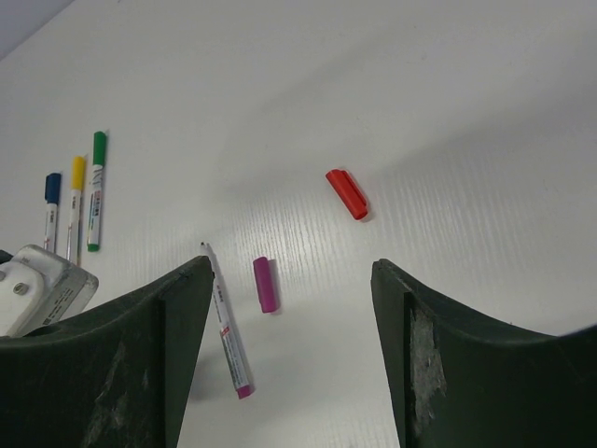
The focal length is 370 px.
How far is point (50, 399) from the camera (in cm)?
5.6
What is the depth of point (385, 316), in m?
0.12
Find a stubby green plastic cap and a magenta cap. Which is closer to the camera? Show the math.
Stubby green plastic cap: at (100, 140), depth ≈ 42.1 cm
Magenta cap: at (266, 293), depth ≈ 27.7 cm
Depths: 27.7 < 42.1
Closer: magenta cap
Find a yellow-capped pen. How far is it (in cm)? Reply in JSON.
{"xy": [77, 181], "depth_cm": 42.7}
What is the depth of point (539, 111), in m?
0.22
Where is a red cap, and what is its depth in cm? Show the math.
Location: (339, 177)
Opposite edges: (334, 170), (365, 216)
Apparent span = √((365 − 334)² + (216 − 170)²) = 55 px
Real span ≈ 4.2 cm
Depth = focal length × real span / apparent span = 370 × 4.2 / 55 = 28.3 cm
